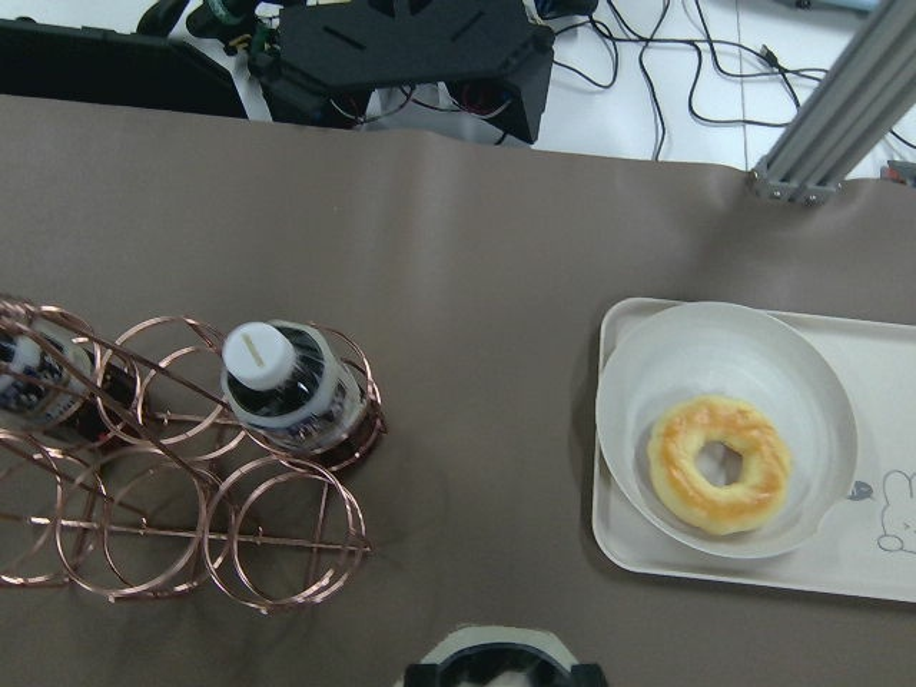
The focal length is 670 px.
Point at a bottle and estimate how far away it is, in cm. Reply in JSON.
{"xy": [291, 392], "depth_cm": 34.1}
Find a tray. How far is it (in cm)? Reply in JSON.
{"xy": [860, 554], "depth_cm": 49.4}
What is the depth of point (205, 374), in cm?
54.3
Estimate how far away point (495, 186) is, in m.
0.611
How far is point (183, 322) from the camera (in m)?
0.560
